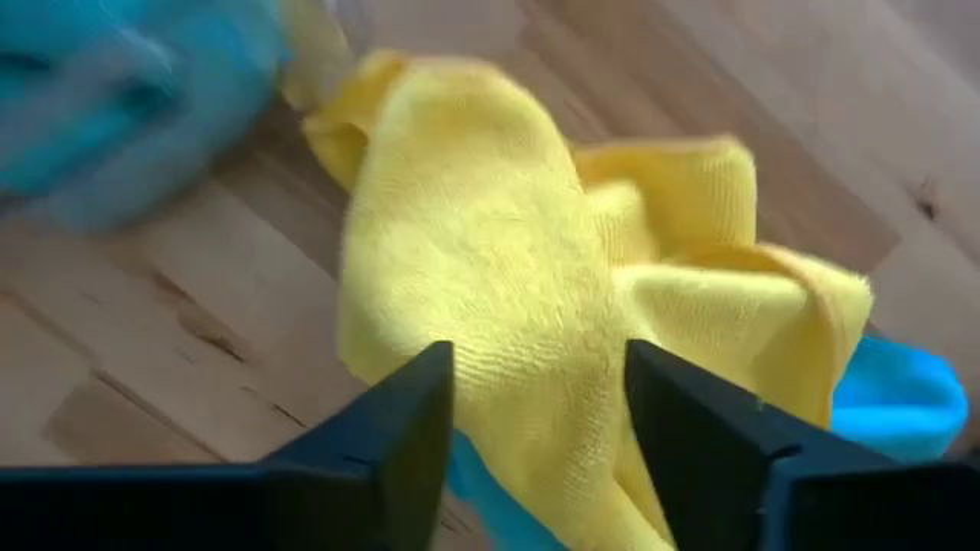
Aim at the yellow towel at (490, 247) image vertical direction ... Up.
